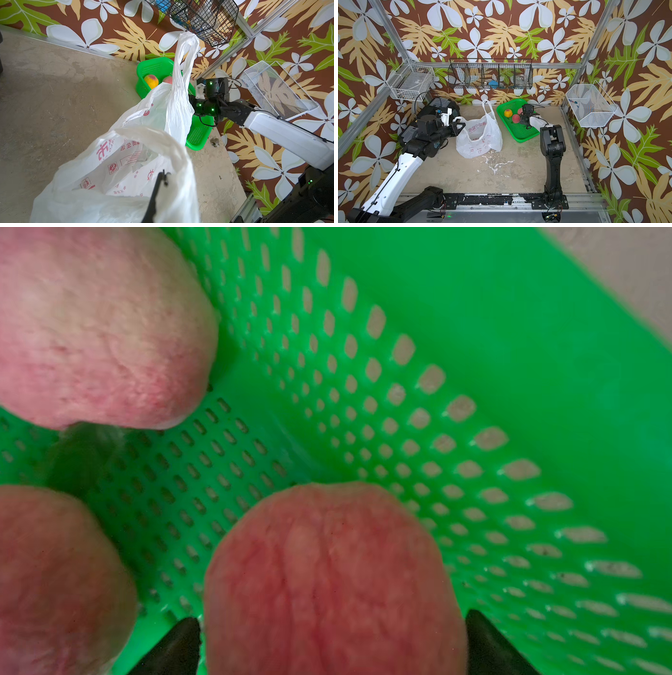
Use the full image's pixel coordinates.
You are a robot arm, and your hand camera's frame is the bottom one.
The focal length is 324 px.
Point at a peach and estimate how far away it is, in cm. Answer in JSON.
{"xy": [333, 597], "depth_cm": 6.8}
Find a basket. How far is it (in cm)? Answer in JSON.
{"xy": [563, 362], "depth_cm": 4.8}
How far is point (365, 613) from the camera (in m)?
0.067
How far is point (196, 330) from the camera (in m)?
0.096
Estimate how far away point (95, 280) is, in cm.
7.8
